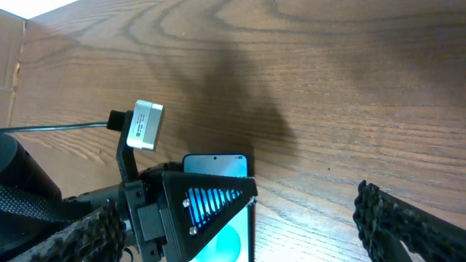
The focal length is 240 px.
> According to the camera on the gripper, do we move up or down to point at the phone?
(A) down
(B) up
A
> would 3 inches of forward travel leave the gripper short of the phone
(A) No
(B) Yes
B
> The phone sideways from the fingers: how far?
0.1 inches to the left.
